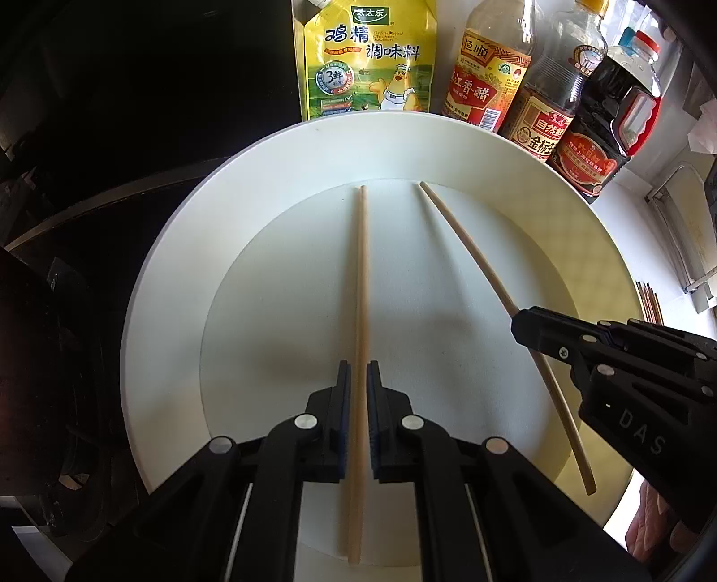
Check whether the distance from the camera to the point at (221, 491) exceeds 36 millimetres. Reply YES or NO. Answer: YES
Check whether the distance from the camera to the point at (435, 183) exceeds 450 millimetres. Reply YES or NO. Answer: NO
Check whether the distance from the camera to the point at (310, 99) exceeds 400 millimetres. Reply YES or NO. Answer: NO
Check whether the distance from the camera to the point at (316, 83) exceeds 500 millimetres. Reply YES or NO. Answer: NO
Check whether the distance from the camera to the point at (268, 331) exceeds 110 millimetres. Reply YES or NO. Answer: YES
